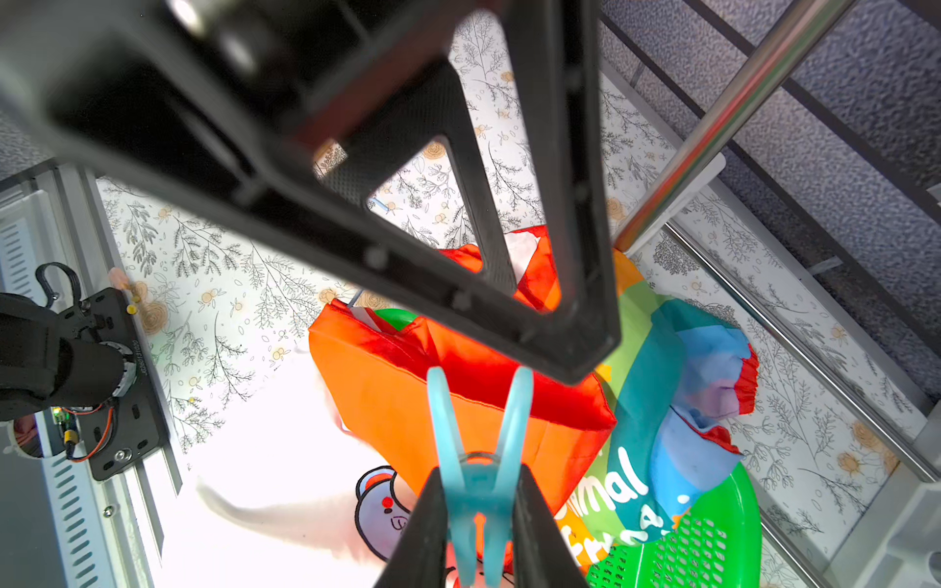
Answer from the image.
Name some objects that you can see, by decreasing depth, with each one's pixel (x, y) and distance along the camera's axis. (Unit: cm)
- metal rod: [794, 558], 30.1 cm
- green plastic basket: [718, 544], 26.4 cm
- colorful fabric bag: [677, 369], 25.0 cm
- white cloth: [272, 500], 24.0 cm
- metal rod: [801, 28], 15.3 cm

